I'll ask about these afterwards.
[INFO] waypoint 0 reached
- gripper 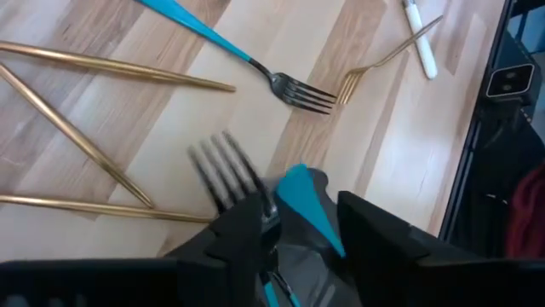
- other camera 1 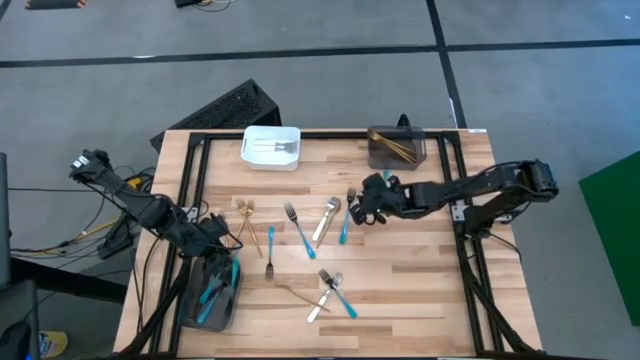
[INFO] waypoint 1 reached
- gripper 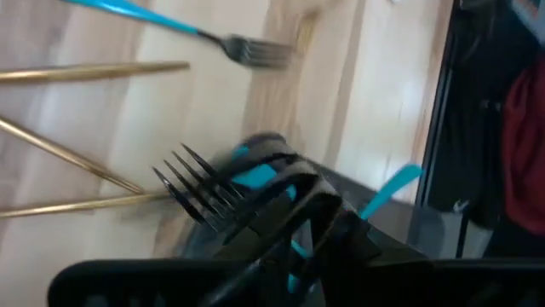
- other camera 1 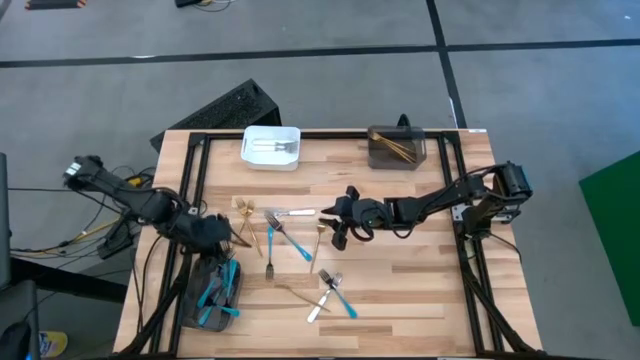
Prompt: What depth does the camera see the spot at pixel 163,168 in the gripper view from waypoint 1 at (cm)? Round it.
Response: about 21 cm

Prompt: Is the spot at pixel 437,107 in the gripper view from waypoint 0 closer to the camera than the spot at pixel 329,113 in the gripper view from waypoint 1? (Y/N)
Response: N

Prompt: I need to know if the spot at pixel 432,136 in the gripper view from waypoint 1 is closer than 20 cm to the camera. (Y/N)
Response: N

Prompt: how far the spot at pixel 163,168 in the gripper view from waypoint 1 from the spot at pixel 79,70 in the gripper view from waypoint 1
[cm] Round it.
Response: about 9 cm

